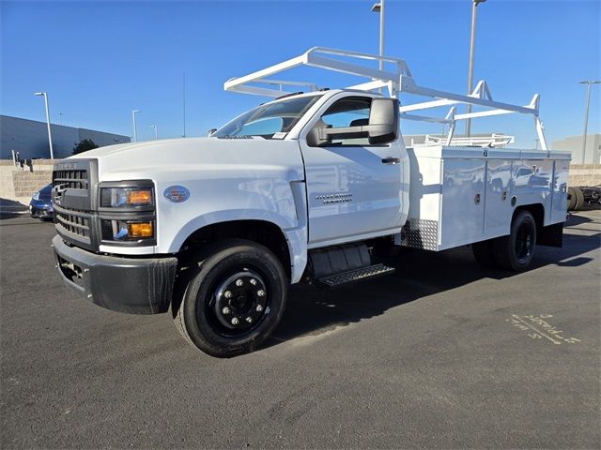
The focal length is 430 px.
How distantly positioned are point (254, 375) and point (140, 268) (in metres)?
1.12

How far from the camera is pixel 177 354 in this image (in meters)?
3.47

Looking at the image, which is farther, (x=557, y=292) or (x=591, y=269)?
(x=591, y=269)

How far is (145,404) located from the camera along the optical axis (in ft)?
9.03

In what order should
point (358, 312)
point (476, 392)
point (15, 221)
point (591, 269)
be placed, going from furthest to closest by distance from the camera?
1. point (15, 221)
2. point (591, 269)
3. point (358, 312)
4. point (476, 392)

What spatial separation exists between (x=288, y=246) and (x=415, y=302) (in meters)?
1.94

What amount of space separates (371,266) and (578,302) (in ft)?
8.18

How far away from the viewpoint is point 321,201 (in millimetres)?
3836

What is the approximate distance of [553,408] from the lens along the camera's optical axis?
2711 millimetres

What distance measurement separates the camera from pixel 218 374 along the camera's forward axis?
3141 millimetres

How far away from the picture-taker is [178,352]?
11.5ft

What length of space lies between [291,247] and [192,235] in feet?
2.79

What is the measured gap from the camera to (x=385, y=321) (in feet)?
13.9

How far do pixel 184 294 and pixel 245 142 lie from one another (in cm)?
130

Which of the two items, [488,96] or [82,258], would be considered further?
[488,96]

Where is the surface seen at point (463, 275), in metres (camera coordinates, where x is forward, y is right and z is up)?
(6.09, 2.31, -0.71)

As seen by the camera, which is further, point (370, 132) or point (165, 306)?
point (370, 132)

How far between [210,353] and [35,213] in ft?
39.3

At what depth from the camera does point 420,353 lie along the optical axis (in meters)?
3.48

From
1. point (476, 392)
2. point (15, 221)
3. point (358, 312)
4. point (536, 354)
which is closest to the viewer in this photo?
point (476, 392)

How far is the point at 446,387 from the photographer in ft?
9.68

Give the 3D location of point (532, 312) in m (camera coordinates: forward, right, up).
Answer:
(4.50, 2.44, -0.92)

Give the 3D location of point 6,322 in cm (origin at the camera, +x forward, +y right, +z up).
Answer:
(420, -288, -96)
